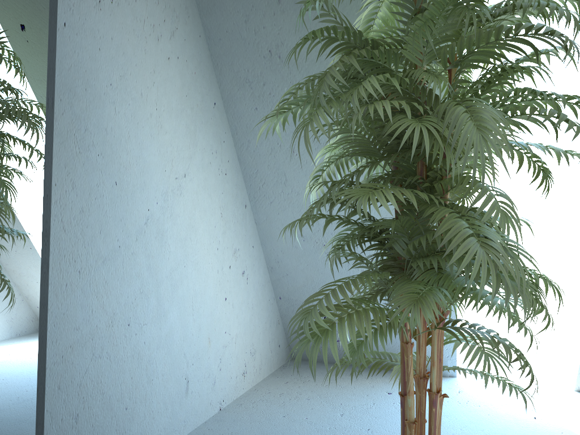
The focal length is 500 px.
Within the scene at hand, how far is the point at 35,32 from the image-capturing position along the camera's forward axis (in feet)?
4.76

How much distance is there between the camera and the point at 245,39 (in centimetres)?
229

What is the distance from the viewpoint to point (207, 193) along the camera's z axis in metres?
2.38

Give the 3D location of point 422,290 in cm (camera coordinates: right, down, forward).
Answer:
(34, 19, 130)

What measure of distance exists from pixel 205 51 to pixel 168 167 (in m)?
0.64

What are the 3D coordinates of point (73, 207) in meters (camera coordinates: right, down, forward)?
(-0.68, -0.03, 1.58)

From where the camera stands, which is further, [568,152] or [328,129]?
[568,152]

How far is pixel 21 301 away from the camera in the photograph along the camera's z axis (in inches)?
55.8

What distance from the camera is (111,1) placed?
5.67 feet

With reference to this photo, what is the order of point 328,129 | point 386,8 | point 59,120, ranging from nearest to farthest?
1. point 328,129
2. point 59,120
3. point 386,8

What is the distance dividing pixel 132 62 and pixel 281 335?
2.13 m

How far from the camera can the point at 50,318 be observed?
1.50 m

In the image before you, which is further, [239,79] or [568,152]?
[239,79]

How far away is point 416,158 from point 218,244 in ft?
4.33

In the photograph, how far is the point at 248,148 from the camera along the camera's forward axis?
2.64 meters

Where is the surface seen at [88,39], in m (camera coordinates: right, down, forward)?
(-0.65, -0.58, 1.63)

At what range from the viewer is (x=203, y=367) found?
237cm

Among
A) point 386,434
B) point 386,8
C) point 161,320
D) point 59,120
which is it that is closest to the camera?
point 59,120

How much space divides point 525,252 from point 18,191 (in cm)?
132

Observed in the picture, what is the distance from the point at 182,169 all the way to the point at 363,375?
73.2 inches

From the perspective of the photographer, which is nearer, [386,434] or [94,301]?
[94,301]

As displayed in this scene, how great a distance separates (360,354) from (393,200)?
49 cm

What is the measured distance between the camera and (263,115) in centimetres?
250
